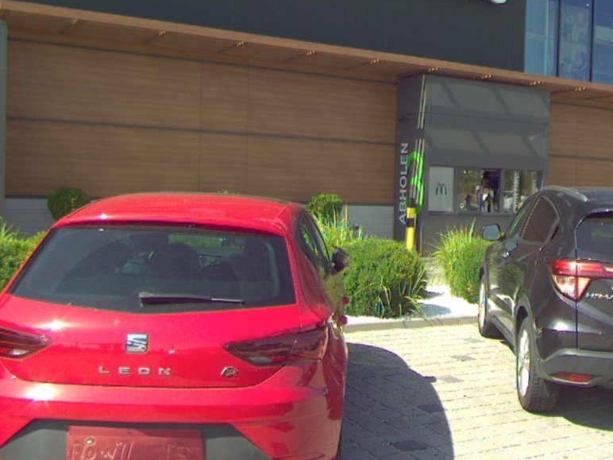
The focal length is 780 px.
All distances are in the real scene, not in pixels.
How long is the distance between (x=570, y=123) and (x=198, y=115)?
10051mm

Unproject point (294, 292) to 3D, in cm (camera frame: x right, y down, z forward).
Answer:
(-5, 27, 352)

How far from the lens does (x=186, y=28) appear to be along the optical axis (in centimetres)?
1376

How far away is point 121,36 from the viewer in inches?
584

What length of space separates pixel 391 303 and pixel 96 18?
782 centimetres

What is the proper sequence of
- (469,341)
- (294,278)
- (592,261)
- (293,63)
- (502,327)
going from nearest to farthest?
(294,278) < (592,261) < (502,327) < (469,341) < (293,63)

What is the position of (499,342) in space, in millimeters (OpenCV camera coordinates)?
(1906, 1068, 7566)

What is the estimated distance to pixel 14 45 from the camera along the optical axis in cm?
1408

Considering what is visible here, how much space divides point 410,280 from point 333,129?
28.1ft

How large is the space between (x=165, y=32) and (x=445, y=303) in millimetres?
7843

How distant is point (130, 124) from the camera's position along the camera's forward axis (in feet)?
49.2

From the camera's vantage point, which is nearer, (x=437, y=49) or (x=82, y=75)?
(x=82, y=75)

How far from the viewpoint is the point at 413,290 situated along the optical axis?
8990 millimetres

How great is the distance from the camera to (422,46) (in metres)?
17.8

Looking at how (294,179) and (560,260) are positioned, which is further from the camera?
(294,179)

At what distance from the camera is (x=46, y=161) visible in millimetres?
14423

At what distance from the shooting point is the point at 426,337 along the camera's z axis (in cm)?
780

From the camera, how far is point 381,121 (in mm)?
17440

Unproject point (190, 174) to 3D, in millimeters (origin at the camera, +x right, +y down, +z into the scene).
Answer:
(-2235, -1052, 15615)

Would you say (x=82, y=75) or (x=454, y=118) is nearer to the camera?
(x=82, y=75)

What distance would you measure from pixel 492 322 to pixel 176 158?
29.1ft

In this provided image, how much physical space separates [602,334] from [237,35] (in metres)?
10.8

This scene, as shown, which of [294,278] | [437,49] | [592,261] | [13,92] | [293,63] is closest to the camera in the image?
[294,278]
